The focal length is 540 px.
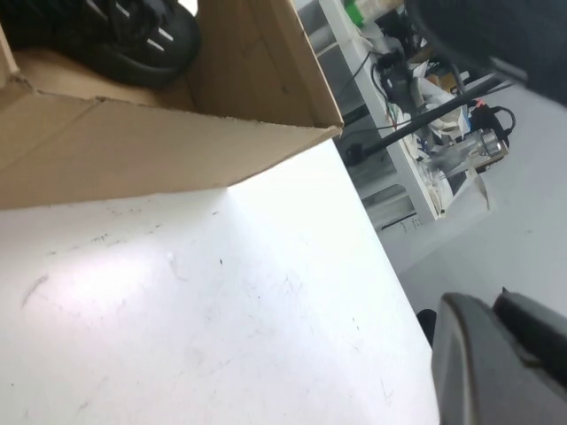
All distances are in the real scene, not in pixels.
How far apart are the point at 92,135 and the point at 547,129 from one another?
269.6cm

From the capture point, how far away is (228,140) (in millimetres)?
332

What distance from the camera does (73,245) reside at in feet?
1.08

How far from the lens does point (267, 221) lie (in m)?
0.55

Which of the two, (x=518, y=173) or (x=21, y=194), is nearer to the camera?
(x=21, y=194)

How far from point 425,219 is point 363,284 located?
642mm

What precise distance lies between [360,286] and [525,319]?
594 mm

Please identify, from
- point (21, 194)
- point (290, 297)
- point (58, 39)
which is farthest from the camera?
point (290, 297)

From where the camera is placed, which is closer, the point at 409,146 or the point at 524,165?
the point at 409,146

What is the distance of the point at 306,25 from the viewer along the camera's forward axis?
132.8 cm

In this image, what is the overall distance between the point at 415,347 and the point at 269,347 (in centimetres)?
37.3

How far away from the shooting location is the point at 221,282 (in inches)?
17.39

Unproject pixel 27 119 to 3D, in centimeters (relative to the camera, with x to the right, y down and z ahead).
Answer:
(-9.4, -3.9, 20.2)

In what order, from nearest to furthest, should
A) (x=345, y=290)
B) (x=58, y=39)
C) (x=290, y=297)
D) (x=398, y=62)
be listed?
(x=58, y=39)
(x=290, y=297)
(x=345, y=290)
(x=398, y=62)

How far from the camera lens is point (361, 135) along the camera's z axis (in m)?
1.31

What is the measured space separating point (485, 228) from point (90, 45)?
8.529 ft

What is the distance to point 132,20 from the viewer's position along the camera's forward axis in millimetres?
368

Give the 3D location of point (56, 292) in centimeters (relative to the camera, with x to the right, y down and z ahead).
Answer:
(-12.7, 3.9, 30.8)

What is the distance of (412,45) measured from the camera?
1547 millimetres

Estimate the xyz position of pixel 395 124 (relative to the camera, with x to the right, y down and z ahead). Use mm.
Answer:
(272, -238, 1272)

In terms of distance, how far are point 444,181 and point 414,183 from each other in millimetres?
230

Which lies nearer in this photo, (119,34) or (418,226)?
(119,34)

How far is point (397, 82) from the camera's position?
1454 mm
